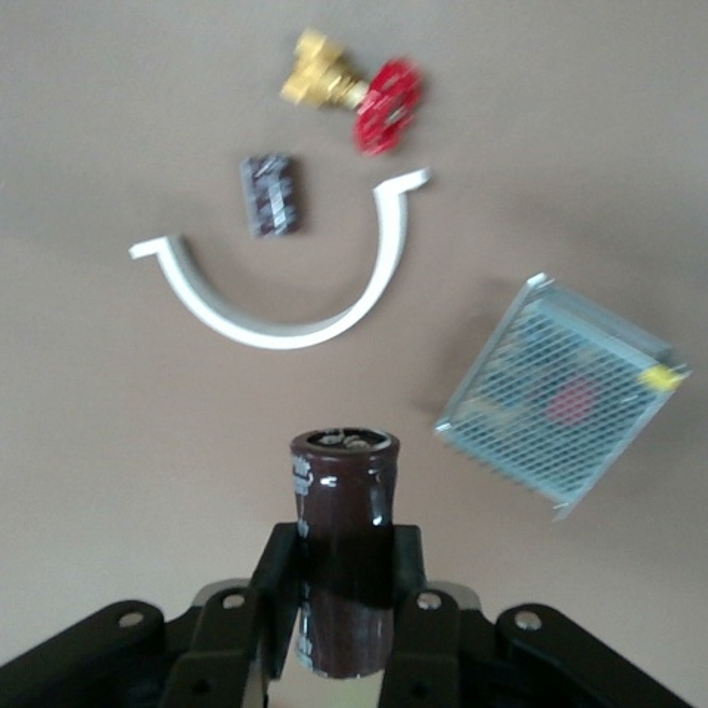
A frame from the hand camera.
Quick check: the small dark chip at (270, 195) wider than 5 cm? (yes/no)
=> No
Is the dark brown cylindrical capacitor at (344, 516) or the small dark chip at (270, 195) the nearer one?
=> dark brown cylindrical capacitor
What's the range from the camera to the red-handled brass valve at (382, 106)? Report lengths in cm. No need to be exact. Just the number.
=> 30
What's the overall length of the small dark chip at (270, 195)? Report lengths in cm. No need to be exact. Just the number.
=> 5
